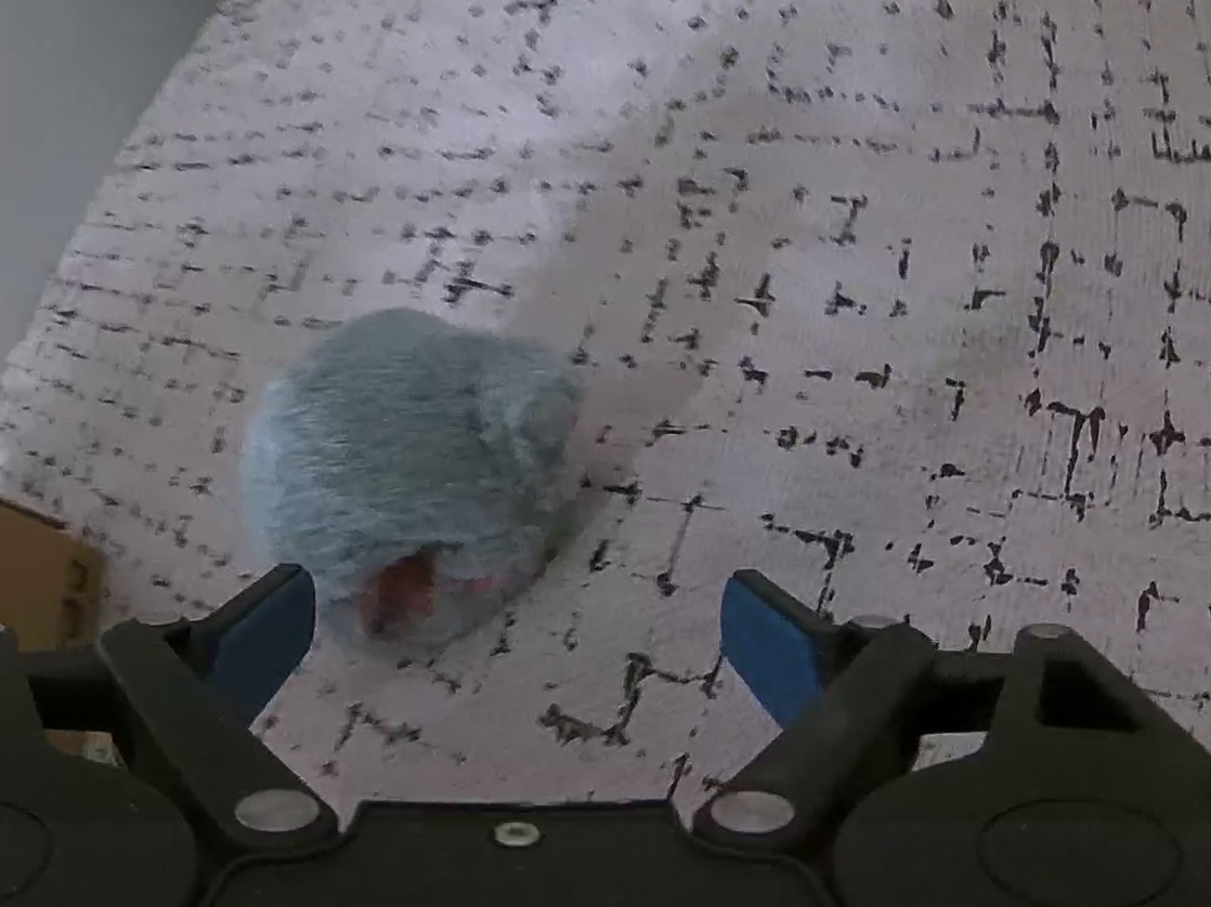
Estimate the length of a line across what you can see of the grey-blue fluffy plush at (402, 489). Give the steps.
True size ≈ 8.7 cm
Edges: (364, 636), (446, 322)
Apparent size = √((446 - 364)² + (636 - 322)²) = 325 px
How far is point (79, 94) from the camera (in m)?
1.26
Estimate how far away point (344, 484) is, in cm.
18.3
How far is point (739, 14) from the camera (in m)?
0.28
